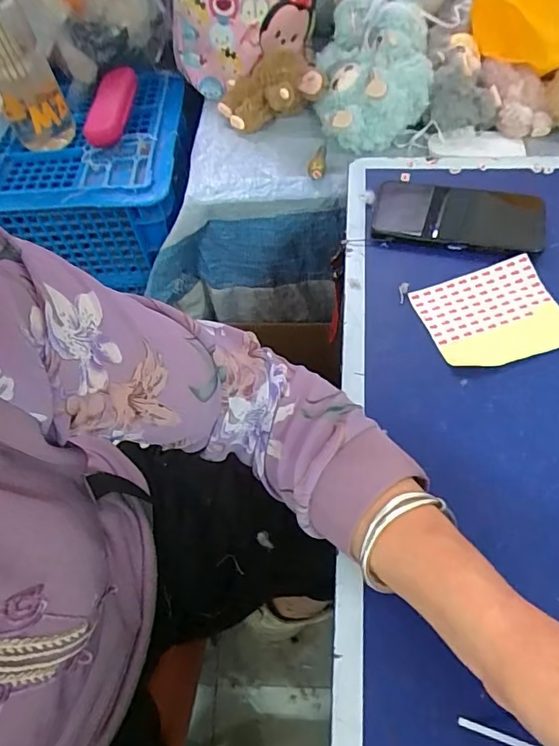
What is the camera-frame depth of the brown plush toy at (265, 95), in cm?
63.7
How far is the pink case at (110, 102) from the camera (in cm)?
64.7
